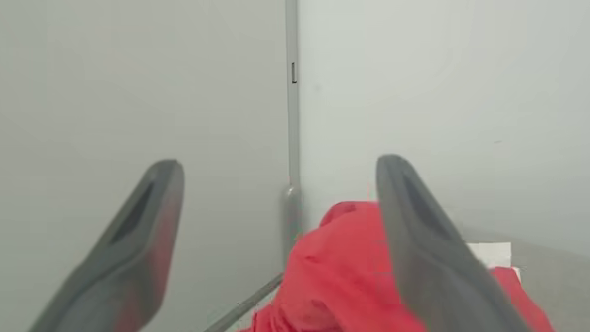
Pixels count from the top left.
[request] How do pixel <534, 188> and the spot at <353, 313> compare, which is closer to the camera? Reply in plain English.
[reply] Should be the spot at <353, 313>.
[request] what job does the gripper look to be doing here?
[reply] It looks to be reaching with open jaws towards a piece of fabric, probably to pick it up.
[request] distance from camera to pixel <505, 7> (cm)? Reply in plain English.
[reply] About 61.7 centimeters from the camera.
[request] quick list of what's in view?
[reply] Two dark grey gripper fingers, crumpled red fabric, a small whitish piece behind it, and pale grey panels or walls meeting at a vertical seam.
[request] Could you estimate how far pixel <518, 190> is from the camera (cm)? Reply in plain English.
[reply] I'd say 68.4 centimeters.
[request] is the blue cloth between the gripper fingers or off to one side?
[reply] The cloth is red, not blue, and it's partly between the fingers and partly behind the right one.
